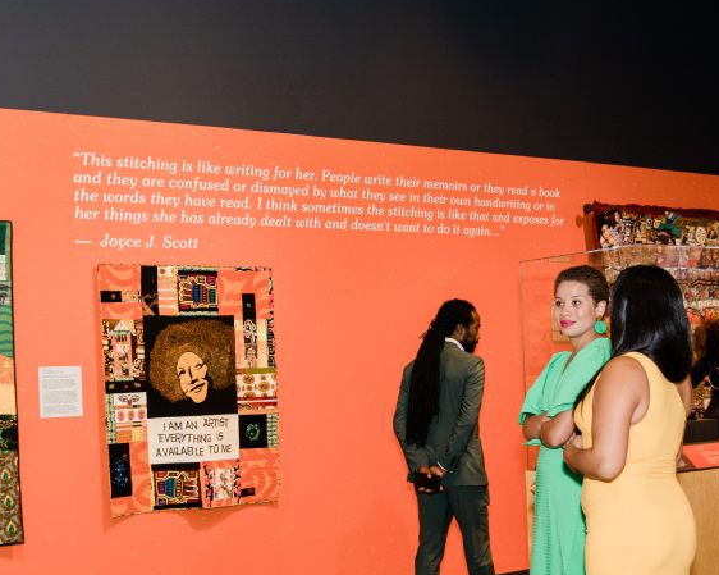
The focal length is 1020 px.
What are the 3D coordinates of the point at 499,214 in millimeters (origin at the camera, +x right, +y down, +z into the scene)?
(925, -476, 6855)

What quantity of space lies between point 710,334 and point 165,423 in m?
2.75

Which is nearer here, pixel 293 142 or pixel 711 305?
pixel 711 305

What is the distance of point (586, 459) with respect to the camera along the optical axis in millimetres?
2899

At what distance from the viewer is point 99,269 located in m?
5.23

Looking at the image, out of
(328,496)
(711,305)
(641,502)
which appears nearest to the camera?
(641,502)

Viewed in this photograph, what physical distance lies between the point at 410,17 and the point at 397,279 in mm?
1674

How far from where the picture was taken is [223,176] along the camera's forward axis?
5.70 meters

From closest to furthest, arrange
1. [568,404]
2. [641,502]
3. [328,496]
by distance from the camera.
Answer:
[641,502]
[568,404]
[328,496]

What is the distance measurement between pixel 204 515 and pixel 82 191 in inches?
72.3

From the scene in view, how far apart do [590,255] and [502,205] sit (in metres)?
2.23

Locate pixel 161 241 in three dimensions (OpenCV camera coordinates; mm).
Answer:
(-1062, -245, 5456)

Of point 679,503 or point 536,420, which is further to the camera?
point 536,420

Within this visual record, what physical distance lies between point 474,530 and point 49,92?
10.2 feet

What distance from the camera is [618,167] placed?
757 cm

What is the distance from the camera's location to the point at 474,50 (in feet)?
22.6

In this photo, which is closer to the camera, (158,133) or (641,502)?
(641,502)

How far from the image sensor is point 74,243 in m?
5.21

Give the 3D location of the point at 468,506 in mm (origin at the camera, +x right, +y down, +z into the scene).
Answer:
(557, 1115, 5134)

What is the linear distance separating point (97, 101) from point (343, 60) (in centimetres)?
161

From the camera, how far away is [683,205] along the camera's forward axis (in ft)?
26.0

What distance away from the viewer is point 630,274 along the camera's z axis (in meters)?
3.02

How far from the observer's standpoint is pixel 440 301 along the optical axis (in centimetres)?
651
